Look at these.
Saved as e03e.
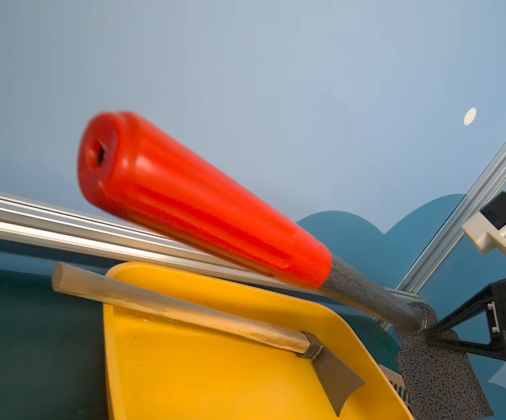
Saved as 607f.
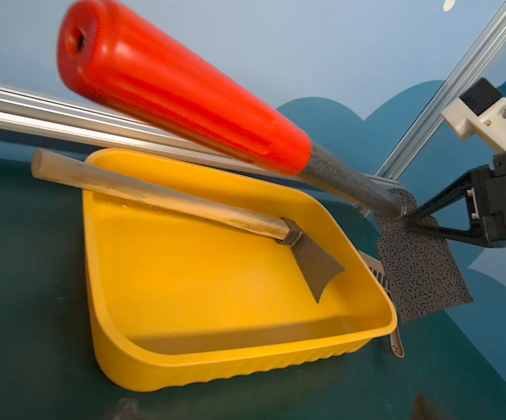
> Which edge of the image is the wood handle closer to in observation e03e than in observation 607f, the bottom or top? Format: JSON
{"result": "bottom"}
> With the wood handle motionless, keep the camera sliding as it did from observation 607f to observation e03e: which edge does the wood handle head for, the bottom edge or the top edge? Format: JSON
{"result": "the bottom edge"}
